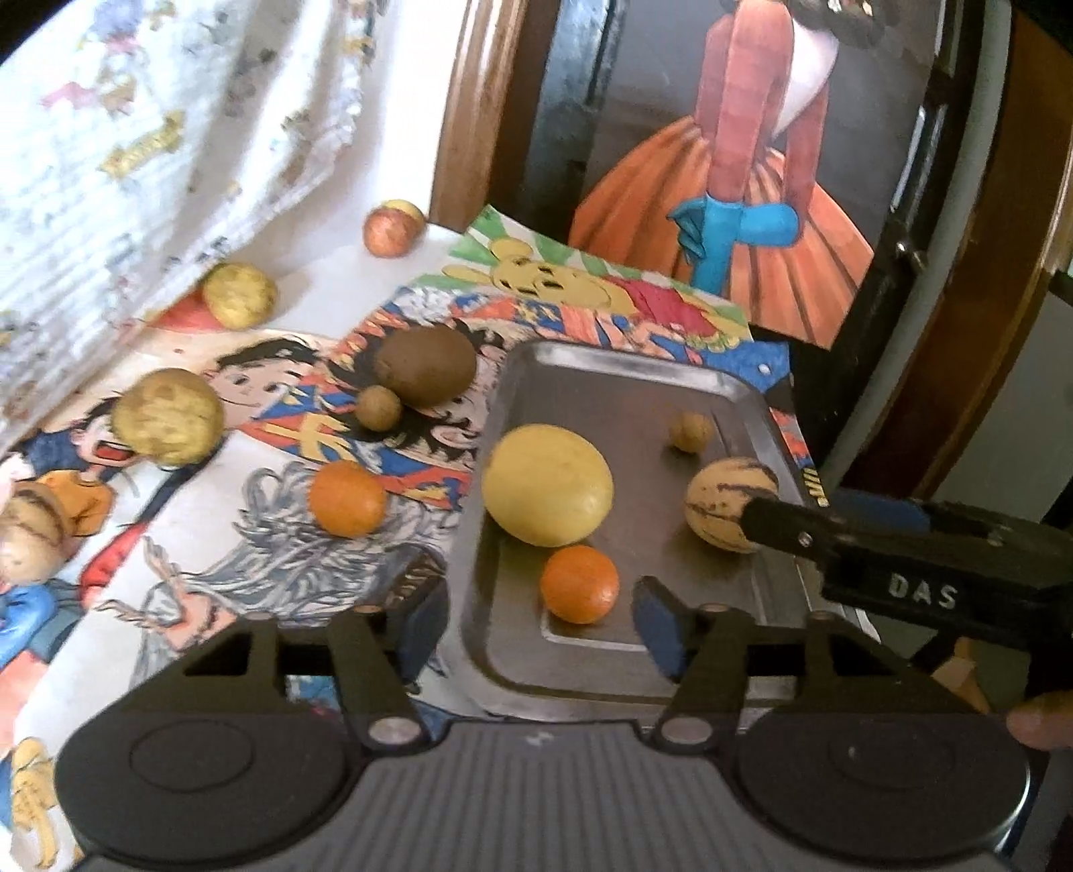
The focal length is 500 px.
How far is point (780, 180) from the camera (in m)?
0.71
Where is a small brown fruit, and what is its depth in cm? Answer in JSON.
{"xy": [691, 431], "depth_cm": 30.8}
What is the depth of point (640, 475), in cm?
29.9
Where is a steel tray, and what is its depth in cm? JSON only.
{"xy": [604, 402], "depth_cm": 35.4}
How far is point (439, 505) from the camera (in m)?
0.25
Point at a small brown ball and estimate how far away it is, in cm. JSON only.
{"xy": [379, 408], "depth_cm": 26.8}
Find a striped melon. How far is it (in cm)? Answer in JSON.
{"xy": [728, 504], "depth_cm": 23.2}
